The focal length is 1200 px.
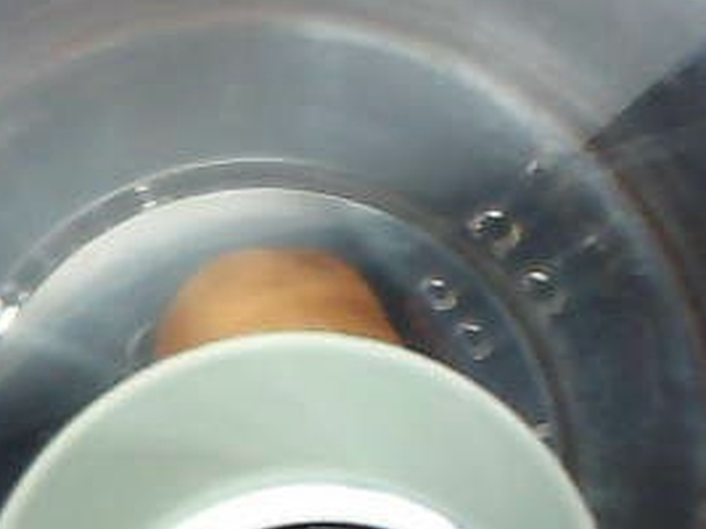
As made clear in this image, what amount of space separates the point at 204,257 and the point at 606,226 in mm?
85

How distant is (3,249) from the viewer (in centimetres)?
24.6

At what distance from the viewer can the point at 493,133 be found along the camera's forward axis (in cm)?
24.6

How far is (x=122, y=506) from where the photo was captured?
0.393 feet

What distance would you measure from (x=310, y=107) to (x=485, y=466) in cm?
13.3

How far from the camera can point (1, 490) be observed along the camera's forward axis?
25.4 cm

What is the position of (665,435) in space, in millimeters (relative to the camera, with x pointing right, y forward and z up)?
(65, 252, -36)

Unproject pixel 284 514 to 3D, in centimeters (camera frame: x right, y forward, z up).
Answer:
(-0.6, 10.1, -2.1)

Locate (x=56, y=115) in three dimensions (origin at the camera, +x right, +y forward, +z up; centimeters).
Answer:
(-5.8, 23.6, 2.9)

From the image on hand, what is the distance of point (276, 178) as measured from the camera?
10.20 inches

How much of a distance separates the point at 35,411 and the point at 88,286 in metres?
0.030

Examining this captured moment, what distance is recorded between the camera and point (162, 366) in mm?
126

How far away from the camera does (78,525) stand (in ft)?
0.395

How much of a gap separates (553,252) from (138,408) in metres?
0.145

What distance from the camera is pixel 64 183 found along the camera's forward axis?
0.246 metres

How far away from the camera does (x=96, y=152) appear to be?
0.806 feet

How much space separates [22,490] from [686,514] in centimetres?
16.8

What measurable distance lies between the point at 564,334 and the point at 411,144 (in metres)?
0.052
